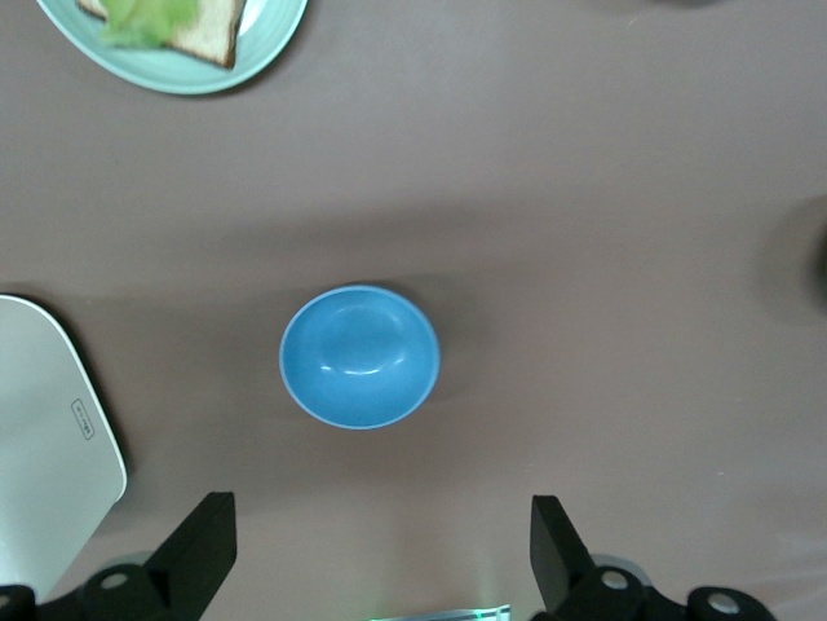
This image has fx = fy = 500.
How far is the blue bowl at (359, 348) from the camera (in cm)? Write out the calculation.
Actual span ~ 13.6 cm
Opposite edges: (281, 357), (438, 357)
Span in pixels = 438 - 281 = 157 px
Depth = focal length * actual span / span in pixels = 500 * 13.6 / 157 = 43.3 cm
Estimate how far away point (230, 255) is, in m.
0.435
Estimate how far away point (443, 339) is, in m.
0.482
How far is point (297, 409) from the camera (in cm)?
49.8
